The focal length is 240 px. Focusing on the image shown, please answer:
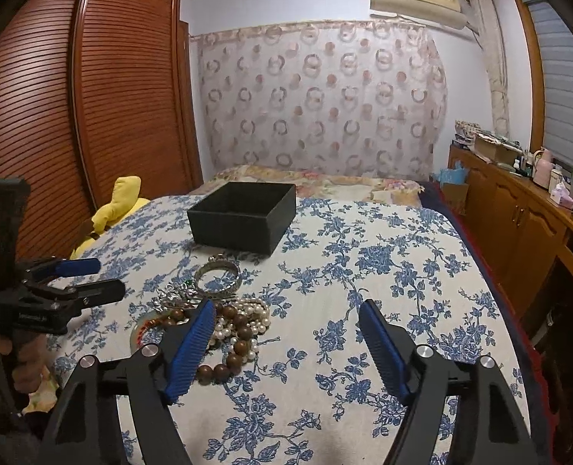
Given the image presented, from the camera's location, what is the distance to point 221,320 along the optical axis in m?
0.20

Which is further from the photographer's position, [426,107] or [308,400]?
[426,107]

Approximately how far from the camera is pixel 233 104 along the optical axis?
201.5 cm

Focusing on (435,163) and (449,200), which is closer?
(449,200)

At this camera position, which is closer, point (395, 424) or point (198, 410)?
point (395, 424)

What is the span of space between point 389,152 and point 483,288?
6.580 ft

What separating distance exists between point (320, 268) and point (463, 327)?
18.3 cm

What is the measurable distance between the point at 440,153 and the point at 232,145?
2027 millimetres

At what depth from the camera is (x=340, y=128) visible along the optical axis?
1.94m

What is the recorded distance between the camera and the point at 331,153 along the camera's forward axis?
207.4 cm

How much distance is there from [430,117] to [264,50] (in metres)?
1.60

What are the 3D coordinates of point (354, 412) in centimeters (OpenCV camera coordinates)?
(5.0, 13.2, 13.2)

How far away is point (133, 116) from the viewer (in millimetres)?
871

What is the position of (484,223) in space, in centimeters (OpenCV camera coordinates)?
(136.4, -8.0, 120.1)

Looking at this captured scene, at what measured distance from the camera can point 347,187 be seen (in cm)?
129.8

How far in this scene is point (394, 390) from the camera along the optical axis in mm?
57

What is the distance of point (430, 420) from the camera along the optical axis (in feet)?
0.11

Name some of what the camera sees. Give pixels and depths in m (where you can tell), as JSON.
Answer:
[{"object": "black open box", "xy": [243, 222], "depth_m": 0.295}, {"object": "louvred wooden wardrobe", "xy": [78, 99]}, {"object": "yellow plush toy", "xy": [116, 206], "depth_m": 0.612}, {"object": "beads", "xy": [231, 352], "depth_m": 0.183}, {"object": "wooden dresser", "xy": [519, 214]}]
